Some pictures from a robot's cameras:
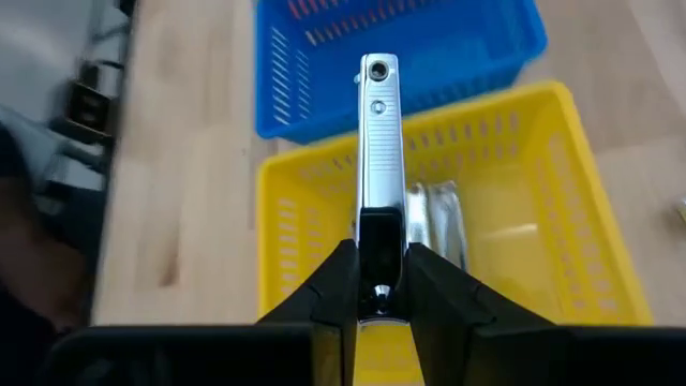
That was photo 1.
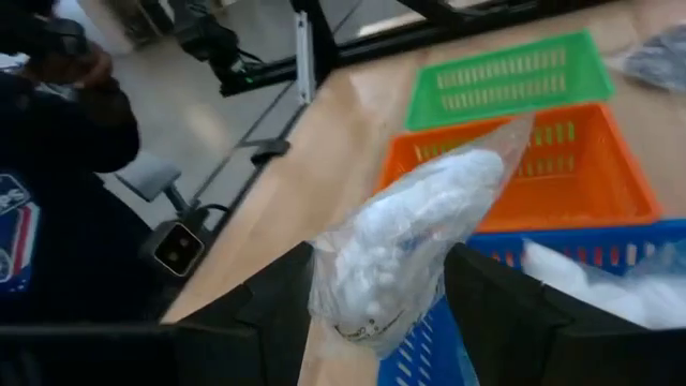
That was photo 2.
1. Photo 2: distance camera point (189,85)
385.6 centimeters
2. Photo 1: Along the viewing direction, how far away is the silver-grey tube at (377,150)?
10.5 centimeters
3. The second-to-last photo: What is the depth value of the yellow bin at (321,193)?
21.7 centimeters
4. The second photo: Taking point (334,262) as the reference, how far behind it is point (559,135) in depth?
14.5 centimeters
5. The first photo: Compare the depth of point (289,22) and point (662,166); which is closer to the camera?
point (662,166)
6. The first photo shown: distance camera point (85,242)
31.2 centimeters
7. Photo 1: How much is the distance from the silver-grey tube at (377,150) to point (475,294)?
5.1 centimeters
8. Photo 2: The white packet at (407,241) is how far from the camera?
9.9 centimeters
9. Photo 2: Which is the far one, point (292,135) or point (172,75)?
point (172,75)
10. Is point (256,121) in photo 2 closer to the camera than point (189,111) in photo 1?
no
